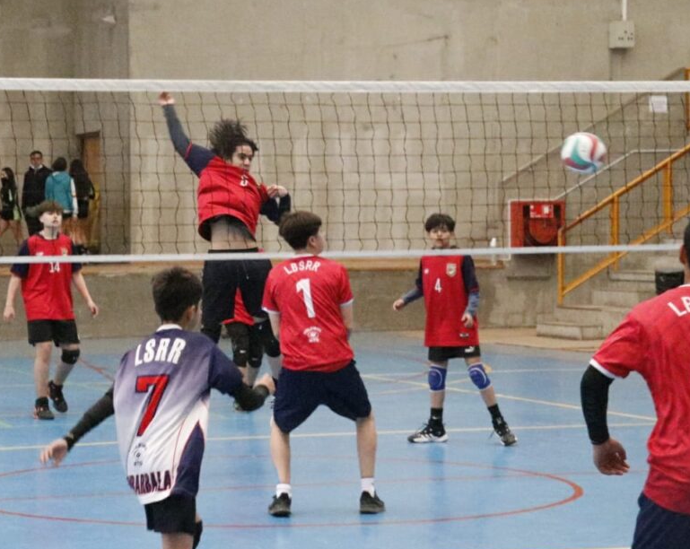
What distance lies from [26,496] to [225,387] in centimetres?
401

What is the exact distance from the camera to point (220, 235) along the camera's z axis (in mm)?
10794

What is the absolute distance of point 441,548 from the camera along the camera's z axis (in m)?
7.35

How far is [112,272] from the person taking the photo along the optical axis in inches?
841

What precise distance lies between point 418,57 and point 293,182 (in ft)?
8.83

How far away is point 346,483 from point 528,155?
1449 centimetres

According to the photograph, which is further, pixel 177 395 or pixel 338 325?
pixel 338 325

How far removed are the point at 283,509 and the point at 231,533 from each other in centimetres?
46

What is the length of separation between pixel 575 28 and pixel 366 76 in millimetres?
3466

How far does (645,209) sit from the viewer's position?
74.3 feet

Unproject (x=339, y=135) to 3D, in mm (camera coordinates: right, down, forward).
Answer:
(-82, -2123, 22659)

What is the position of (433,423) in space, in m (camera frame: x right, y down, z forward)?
(0.65, 1.10, 10.95)

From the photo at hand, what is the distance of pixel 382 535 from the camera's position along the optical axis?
7650 mm

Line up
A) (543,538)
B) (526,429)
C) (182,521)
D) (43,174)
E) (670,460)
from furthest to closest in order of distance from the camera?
(43,174) > (526,429) > (543,538) > (182,521) > (670,460)

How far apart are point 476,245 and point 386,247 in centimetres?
143

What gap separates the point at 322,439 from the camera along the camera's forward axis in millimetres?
11386

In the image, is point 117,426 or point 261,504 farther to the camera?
point 261,504

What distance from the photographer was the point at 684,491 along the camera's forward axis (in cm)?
429

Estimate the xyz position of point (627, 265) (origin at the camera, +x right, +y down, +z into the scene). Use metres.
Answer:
(4.25, -0.13, 22.35)

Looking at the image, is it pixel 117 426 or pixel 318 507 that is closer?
pixel 117 426

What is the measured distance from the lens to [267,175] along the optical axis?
74.5 feet

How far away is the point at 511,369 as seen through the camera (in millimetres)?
16774

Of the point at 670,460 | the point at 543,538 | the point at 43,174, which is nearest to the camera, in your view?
the point at 670,460
